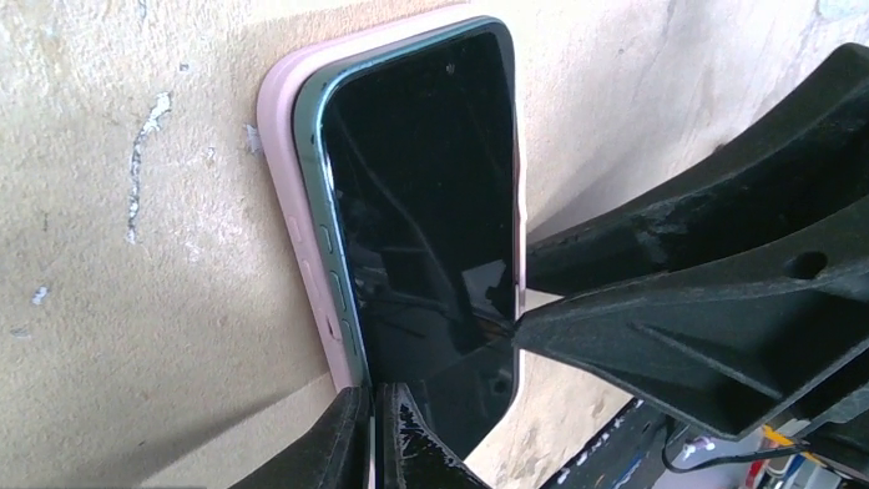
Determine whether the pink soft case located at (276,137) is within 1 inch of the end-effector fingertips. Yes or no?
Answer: No.
